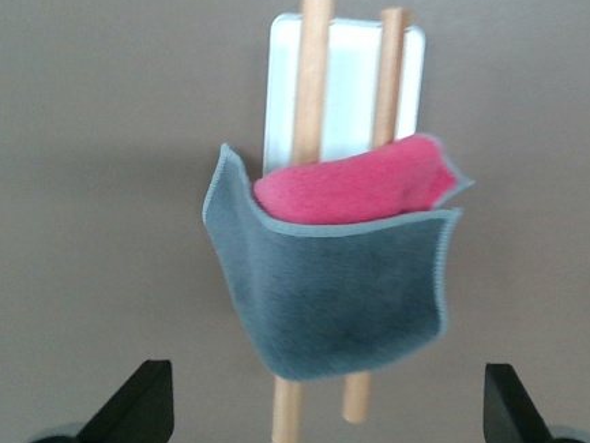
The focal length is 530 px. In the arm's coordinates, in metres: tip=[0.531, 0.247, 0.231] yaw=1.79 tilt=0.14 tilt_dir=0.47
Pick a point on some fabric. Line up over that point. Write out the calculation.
Fabric: at (334, 300)
Going straight down, the gripper lands at: (336, 254)
Error right in the picture: about -0.003 m
Error up in the picture: about -0.026 m
Picture right, in the arm's axes = (cos(yaw), sin(yaw)) = (cos(1.79), sin(1.79)) = (-0.217, 0.976)
Picture up, in the arm's axes = (-sin(yaw), cos(yaw)) = (-0.976, -0.217)
Move = error right * picture right + error up * picture up = -0.003 * (-0.217, 0.976) + (-0.026) * (-0.976, -0.217) = (0.026, 0.003) m
New position = tip + move = (0.531, 0.247) + (0.026, 0.003) = (0.557, 0.250) m
Length of the move = sqrt(0.026^2 + 0.003^2) = 0.026 m
Lined up before moving (within 0.02 m)? 0.026 >= 0.02, so no
